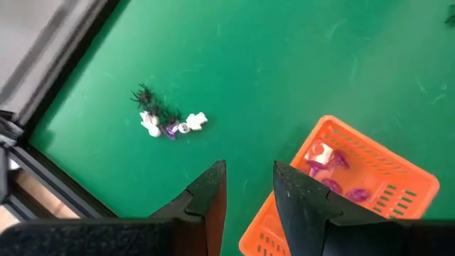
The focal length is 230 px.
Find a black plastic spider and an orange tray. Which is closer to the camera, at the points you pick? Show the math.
Black plastic spider: at (144, 96), depth: about 30.2 cm
Orange tray: at (403, 187), depth: about 22.1 cm
Comparison: 22.1 < 30.2
Closer to the camera: orange tray
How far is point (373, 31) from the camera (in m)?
0.27
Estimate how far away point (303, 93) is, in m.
0.27
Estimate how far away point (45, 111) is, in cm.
32.2
